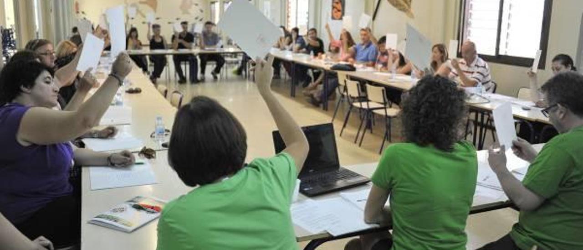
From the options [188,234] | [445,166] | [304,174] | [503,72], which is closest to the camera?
[188,234]

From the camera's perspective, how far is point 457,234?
181 cm

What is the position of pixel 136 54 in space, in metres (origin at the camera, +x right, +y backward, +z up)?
(-3.29, -10.89, 1.49)

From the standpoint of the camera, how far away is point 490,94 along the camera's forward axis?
220 inches

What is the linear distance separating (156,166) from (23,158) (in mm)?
723

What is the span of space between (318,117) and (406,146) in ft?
18.5

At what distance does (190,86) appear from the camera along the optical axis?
10.5 meters

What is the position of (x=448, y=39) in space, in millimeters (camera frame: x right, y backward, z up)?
(2306, -7512, 1255)

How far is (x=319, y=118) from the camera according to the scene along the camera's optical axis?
741 centimetres

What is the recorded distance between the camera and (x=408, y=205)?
5.87 ft

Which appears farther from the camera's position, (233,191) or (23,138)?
(23,138)

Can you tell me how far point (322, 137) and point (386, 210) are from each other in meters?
0.62

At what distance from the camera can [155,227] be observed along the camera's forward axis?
192 cm

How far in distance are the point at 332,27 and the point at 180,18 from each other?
338 inches

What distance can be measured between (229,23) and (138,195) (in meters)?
0.95

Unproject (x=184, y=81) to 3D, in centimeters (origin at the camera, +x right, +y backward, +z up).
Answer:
(-232, -1112, 94)

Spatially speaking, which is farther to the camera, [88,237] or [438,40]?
[438,40]

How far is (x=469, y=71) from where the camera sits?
5.88 meters

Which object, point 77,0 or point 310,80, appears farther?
point 77,0

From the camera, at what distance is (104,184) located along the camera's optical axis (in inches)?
92.9

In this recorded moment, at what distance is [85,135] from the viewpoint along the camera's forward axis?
3227 mm

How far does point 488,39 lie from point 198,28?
810cm

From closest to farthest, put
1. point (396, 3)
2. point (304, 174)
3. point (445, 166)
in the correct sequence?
point (445, 166) → point (304, 174) → point (396, 3)
